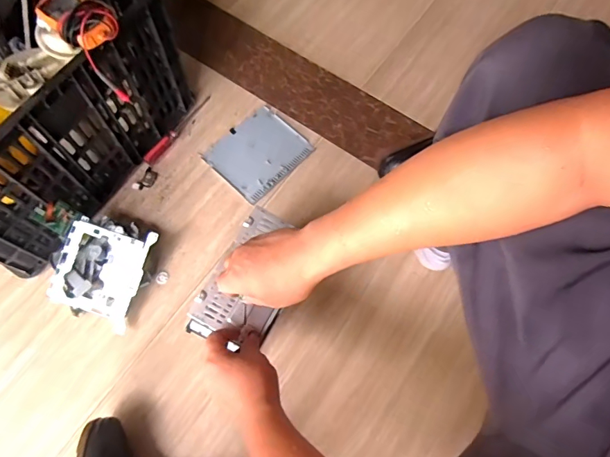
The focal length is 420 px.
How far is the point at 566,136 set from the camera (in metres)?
0.273

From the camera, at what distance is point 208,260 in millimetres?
783

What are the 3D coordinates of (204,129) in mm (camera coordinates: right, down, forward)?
(-213, -210, 889)

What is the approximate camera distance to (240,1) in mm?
1058

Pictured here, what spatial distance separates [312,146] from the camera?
0.874 meters

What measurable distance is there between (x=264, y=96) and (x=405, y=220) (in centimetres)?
66.9

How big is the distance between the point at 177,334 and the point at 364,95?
2.037 ft

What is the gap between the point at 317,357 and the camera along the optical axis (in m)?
0.724

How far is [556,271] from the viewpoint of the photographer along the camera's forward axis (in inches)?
13.80

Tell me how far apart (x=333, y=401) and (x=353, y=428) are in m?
0.054

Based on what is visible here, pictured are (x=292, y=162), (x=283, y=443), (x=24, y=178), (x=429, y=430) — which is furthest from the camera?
(x=292, y=162)

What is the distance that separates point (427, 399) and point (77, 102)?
739 millimetres

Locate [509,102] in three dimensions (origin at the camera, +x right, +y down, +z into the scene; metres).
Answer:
(0.183, -0.113, 0.378)

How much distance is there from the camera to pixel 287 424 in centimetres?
41.8

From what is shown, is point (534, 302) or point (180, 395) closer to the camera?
point (534, 302)

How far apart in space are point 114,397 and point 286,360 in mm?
292

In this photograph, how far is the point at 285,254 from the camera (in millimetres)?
397

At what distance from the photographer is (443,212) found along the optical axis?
12.70 inches

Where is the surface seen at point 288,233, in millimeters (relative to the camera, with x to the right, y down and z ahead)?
(-17, 5, 422)

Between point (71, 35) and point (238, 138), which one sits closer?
point (71, 35)

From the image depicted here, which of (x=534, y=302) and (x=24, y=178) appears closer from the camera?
(x=534, y=302)

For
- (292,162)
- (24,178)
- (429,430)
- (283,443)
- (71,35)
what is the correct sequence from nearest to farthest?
(283,443) < (71,35) < (24,178) < (429,430) < (292,162)

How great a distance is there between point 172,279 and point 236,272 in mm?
398
